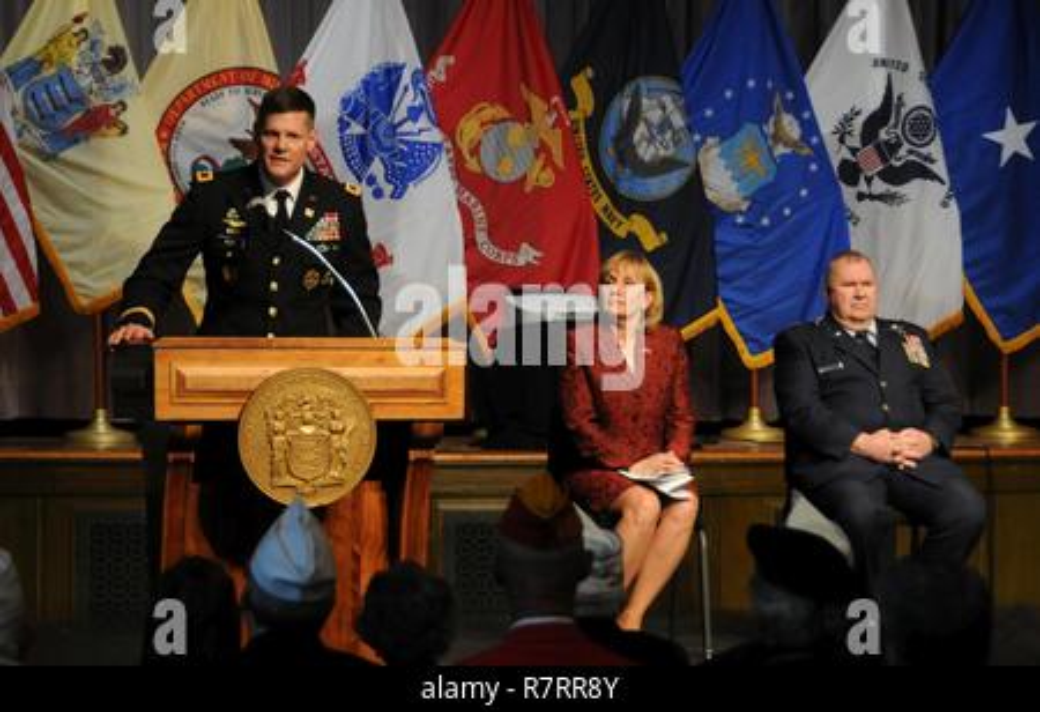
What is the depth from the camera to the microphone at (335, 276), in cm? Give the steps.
Edge pixels: (290, 230), (377, 335)
Actual span parallel to the image plane: about 32.5 cm
Span in the image = sqrt((377 - 290)^2 + (335 - 230)^2) = 136 px
Focal length: about 3950 px
Depth = focal length * actual span / span in the image = 3950 * 32.5 / 136 = 943.9 cm
